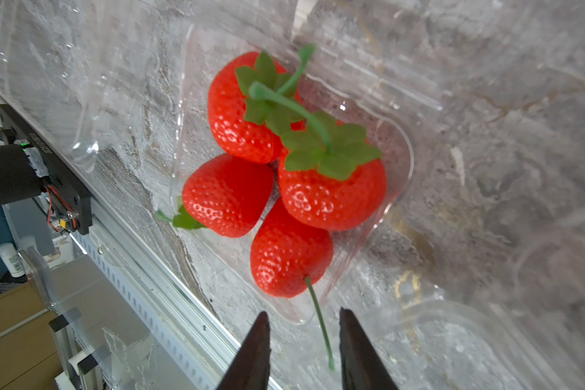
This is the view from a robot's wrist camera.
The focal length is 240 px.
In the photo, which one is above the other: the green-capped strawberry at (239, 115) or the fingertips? the green-capped strawberry at (239, 115)
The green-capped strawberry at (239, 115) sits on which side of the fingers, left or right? left
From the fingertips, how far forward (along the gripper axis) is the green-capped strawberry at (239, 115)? ~24 mm
